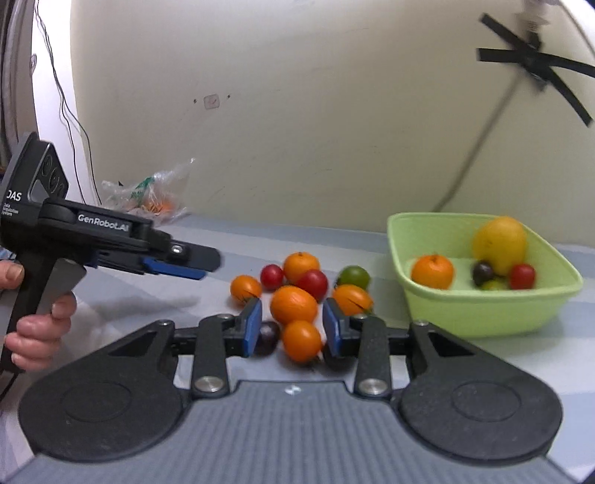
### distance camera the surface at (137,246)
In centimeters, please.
14.2 centimeters

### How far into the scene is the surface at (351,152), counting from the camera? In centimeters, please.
35.7 centimeters

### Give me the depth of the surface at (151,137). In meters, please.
0.494 meters

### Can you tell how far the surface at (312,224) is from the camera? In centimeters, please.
43.4 centimeters

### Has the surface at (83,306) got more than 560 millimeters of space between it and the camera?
nope

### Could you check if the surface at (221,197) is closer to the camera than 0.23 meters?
nope

